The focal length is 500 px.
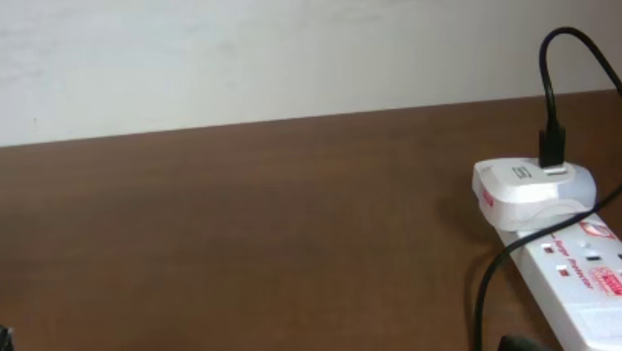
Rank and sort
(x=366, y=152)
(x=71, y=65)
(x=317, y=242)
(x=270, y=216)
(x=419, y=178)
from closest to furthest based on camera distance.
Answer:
(x=317, y=242) → (x=270, y=216) → (x=419, y=178) → (x=366, y=152) → (x=71, y=65)

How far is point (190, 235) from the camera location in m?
0.425

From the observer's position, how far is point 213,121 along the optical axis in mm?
621

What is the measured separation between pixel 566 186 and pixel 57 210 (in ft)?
1.455

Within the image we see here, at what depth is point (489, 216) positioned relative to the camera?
36.6cm

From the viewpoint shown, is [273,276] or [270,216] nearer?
[273,276]

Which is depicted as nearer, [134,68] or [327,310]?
[327,310]

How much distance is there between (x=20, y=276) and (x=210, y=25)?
1.096 feet

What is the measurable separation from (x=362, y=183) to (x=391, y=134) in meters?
0.111

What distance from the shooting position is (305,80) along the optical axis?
599mm

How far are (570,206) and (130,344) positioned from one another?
1.004ft

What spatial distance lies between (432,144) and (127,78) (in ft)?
1.194

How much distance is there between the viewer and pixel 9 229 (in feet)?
1.483

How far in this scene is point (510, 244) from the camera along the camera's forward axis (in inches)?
13.78

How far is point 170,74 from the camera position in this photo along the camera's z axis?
0.588m

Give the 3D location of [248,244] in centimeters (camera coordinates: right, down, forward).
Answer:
(-5.2, 5.7, 40.8)

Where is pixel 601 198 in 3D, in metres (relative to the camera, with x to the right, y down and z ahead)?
(0.233, 0.018, 0.428)

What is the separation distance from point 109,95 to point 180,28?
12.8cm

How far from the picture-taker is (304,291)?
0.355m

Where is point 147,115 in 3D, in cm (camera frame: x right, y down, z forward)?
(-20.7, -7.6, 61.2)

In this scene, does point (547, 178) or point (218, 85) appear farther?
point (218, 85)

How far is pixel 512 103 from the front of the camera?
2.000 ft

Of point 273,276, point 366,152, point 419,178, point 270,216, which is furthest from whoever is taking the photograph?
point 366,152
